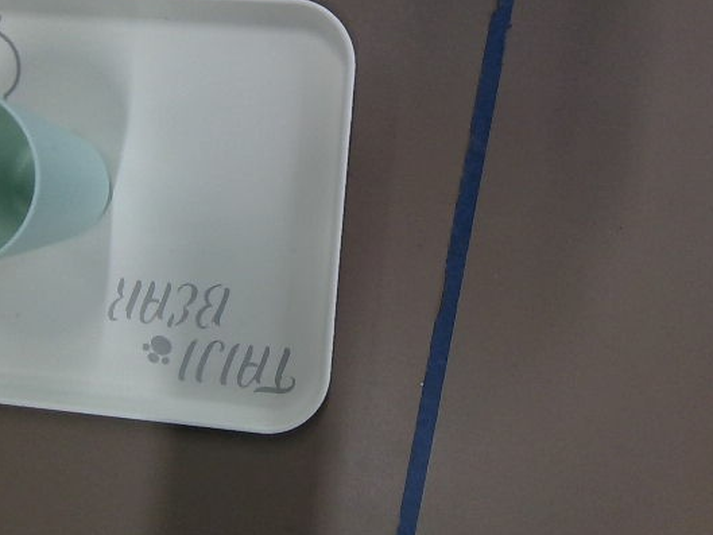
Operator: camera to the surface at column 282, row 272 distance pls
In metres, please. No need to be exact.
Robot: 0.33
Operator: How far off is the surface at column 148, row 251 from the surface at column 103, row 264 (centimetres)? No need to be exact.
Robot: 3
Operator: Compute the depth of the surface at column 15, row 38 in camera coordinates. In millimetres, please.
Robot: 330
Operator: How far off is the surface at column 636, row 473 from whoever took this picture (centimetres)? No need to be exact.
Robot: 32
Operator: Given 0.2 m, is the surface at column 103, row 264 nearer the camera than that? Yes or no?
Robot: no
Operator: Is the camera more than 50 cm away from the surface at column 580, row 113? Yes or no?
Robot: no
